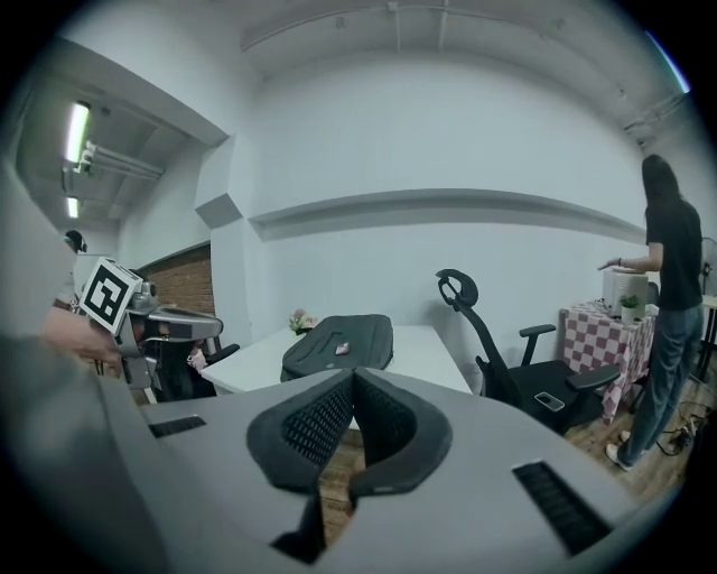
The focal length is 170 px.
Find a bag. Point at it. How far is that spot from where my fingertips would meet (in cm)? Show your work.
Where the fingertips would meet: pixel (346, 365), depth ≈ 10.7 cm
Bag: pixel (366, 333), depth ≈ 60.5 cm
Forward = object depth - fingertip depth = 60.5 - 10.7 = 49.8 cm
Right of the fingertips ≈ 4.2 cm
Down from the fingertips ≈ 12.3 cm
Distance = √(forward² + right² + down²) = √(49.8² + 4.2² + 12.3²) = 51.5 cm
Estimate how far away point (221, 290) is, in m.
1.068
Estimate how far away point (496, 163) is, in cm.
71.3
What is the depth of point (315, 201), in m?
0.918
